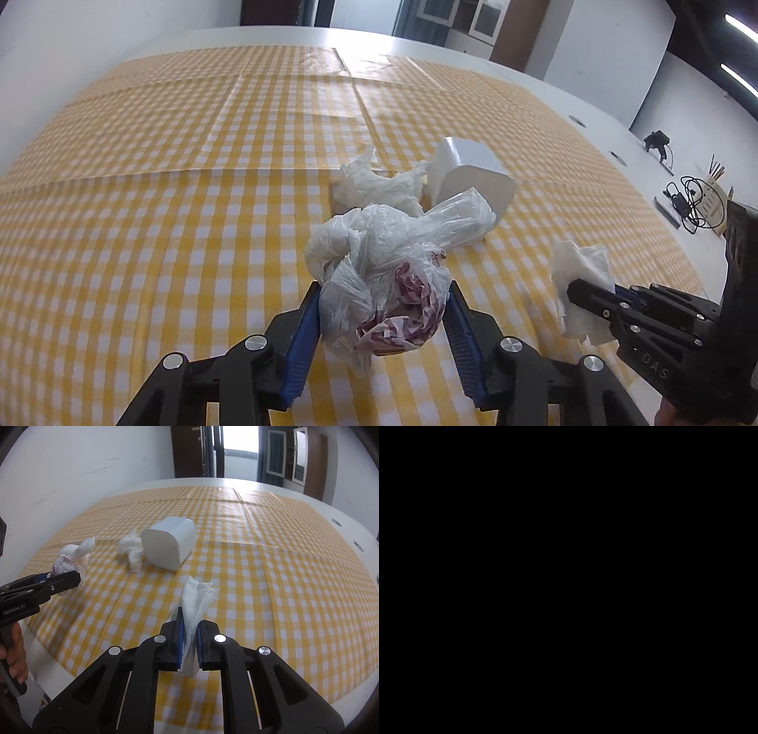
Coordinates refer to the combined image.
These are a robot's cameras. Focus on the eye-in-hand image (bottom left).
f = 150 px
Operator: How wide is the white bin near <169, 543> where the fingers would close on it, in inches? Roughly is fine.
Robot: 3 in
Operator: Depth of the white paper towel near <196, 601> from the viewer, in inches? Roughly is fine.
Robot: 5 in
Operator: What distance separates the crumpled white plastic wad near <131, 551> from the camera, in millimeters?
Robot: 215 mm
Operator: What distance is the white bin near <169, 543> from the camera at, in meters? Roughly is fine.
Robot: 0.19 m
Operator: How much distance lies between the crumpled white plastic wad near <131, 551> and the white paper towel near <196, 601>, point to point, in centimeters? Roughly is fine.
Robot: 15 cm
